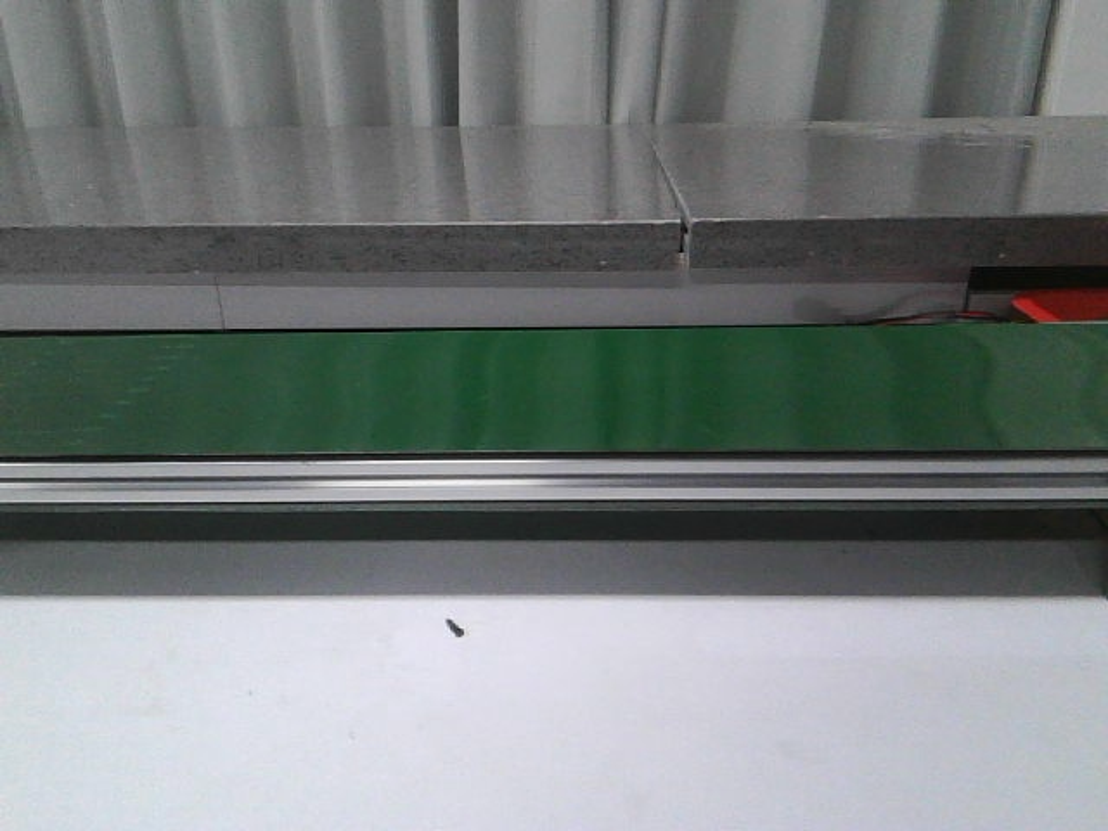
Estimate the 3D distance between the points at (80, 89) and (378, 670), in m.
1.30
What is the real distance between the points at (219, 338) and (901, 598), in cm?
38.3
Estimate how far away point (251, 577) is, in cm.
39.9
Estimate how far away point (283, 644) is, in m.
0.36
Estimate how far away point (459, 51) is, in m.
1.19
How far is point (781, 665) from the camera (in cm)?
33.9
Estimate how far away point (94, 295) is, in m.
0.69
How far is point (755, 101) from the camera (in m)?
1.25
